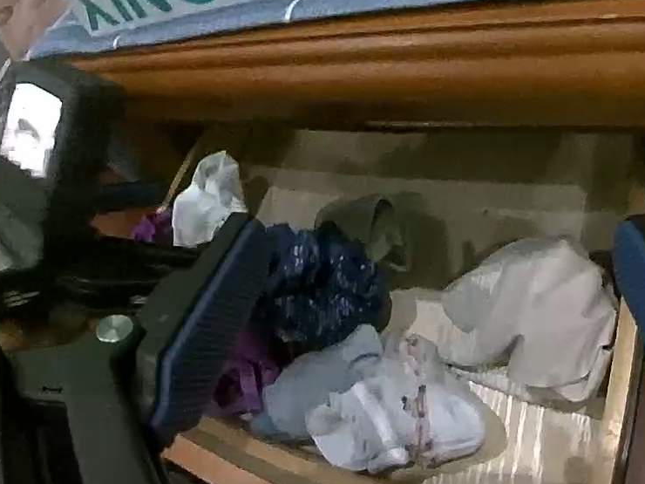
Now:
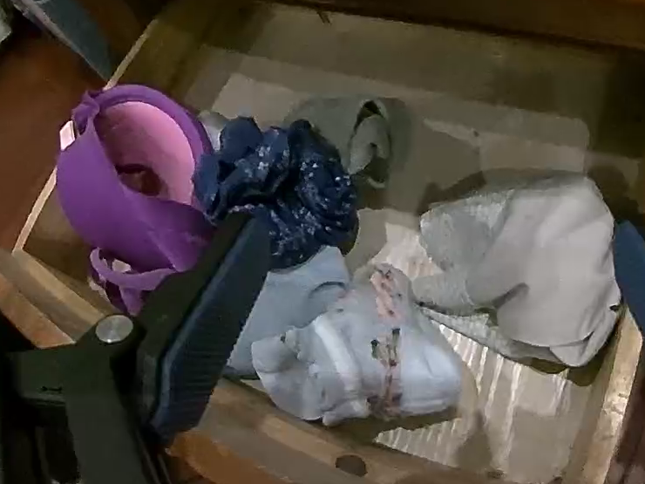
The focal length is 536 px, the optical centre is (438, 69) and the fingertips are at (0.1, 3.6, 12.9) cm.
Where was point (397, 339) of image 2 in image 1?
[423, 394]
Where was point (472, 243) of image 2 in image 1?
[480, 307]
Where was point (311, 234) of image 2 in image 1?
[346, 315]
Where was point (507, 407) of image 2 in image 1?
[534, 446]
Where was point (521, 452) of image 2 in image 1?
[550, 483]
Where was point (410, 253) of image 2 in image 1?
[438, 323]
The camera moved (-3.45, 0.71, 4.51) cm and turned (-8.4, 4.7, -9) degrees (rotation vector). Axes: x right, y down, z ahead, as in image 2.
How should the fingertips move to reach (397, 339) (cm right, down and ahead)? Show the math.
Same point in image 1: (423, 394)
Lens distortion: too large to triangulate
Depth by eye ≈ 22.7 cm
Right of the camera ≈ -1.9 cm
Down from the camera ≈ 12.6 cm
From the fingertips = (right, down, depth) − fingertips = (-1.9, 12.6, 22.7) − (0.1, 3.6, 12.9) = (-2.0, 9.0, 9.8) cm
Between the fingers? no
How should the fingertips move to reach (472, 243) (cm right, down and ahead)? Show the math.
Same point in image 1: (480, 307)
Lens distortion: large, but it has little effect on this depth
Without the rotation = (480, 307) rotated by (8.4, -4.7, 9) degrees = (405, 218)
Parallax in x = 405 − 472 = -67 px
Pixels from centre = 405 − 438 = -33 px
Depth = (focal length × move right − pixels from centre × move ahead) ÷ parallax = (536 × (-3.45) − (-33) × 4.51) ÷ (-67) = (-1849.2 − (-148.83)) ÷ (-67) = -1700.37 ÷ (-67) = 25.4 cm
Right of the camera ≈ 1.7 cm
Down from the camera ≈ 8.6 cm
From the fingertips = (right, down, depth) − fingertips = (1.7, 8.6, 25.4) − (0.1, 3.6, 12.9) = (1.6, 5.0, 12.5) cm
Between the fingers? no
